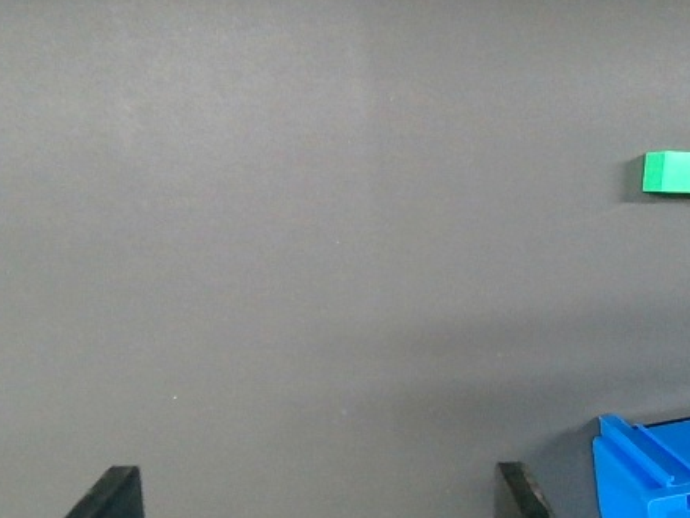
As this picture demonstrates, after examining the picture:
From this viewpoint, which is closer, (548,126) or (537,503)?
(537,503)

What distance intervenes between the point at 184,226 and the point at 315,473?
0.870 feet

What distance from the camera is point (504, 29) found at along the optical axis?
20.99 inches

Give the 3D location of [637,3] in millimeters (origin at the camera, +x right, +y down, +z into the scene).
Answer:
(258, -224, 532)

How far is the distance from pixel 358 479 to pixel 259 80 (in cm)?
38.3

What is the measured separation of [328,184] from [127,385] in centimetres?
26.5

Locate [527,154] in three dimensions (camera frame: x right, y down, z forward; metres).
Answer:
(0.165, -0.094, 0.547)

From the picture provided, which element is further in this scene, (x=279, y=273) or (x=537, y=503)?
(x=279, y=273)

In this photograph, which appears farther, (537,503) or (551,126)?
(551,126)

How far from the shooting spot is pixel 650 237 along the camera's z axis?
558 mm

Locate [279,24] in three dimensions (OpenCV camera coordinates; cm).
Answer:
(-5.6, -20.2, 53.1)

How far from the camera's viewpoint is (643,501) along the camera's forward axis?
445 mm

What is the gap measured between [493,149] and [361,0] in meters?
0.173

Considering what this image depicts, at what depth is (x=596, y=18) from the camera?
53.3cm

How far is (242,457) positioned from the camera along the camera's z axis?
1.903 feet

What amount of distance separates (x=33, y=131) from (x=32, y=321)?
0.171m

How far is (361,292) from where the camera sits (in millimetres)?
561

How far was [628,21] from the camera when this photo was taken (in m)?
0.533

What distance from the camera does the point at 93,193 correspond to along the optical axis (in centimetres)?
54.7

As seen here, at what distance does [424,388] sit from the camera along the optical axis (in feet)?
1.882

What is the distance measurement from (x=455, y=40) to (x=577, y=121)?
0.132 meters

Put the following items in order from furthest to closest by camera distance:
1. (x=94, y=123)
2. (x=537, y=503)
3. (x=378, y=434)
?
(x=378, y=434) > (x=94, y=123) > (x=537, y=503)

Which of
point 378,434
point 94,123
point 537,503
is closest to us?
point 537,503
